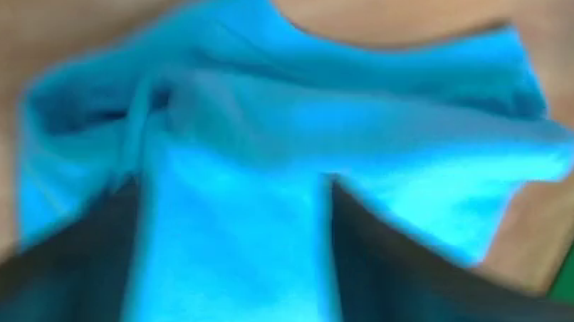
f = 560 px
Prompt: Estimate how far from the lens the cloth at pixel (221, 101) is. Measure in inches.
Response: 6.1

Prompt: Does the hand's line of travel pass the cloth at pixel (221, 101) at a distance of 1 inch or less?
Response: Yes

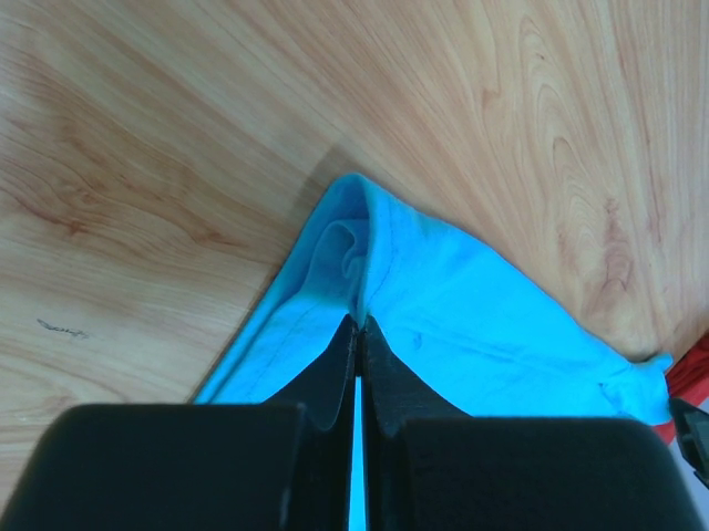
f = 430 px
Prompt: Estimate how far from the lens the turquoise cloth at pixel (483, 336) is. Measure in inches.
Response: 9.7

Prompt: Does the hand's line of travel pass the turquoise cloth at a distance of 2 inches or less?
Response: No

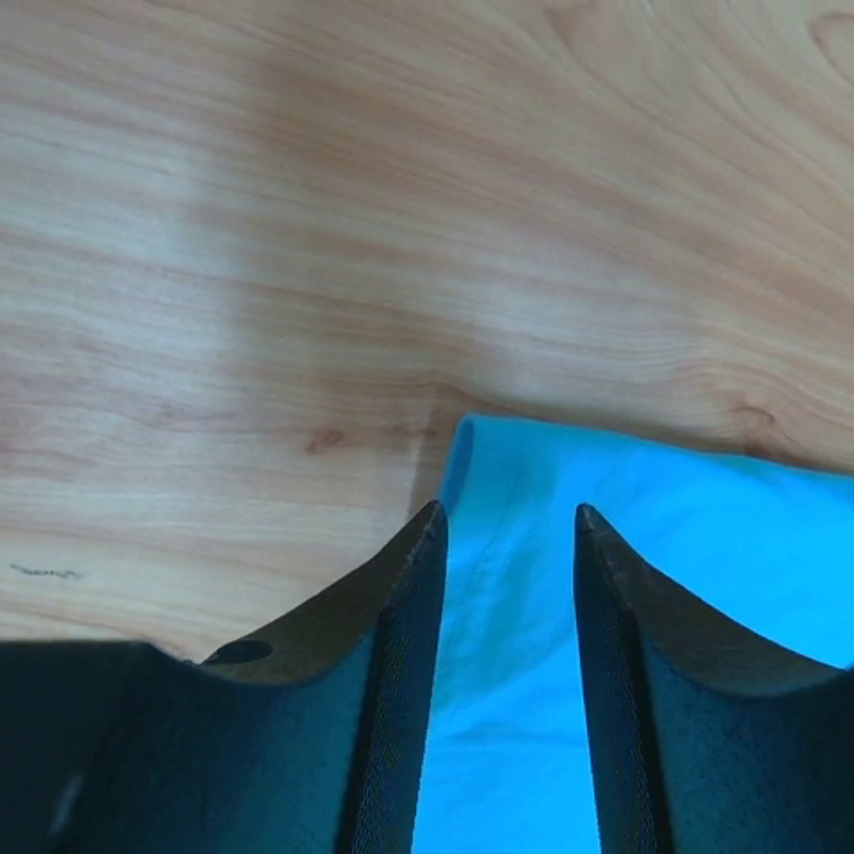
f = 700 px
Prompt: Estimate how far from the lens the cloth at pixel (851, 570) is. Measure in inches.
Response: 8.3

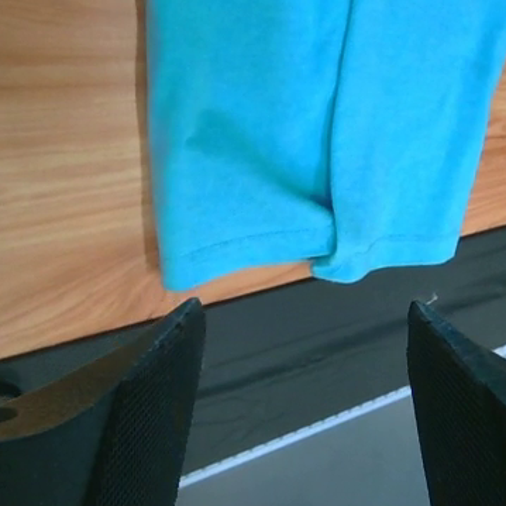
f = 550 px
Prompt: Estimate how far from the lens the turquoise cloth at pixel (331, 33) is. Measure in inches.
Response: 10.0

